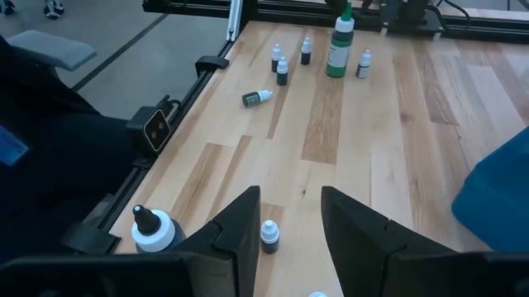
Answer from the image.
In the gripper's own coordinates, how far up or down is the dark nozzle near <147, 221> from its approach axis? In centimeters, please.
5.3 cm down
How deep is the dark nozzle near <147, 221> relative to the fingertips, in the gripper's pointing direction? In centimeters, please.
5.6 cm
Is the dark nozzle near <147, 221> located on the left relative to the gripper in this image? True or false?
true
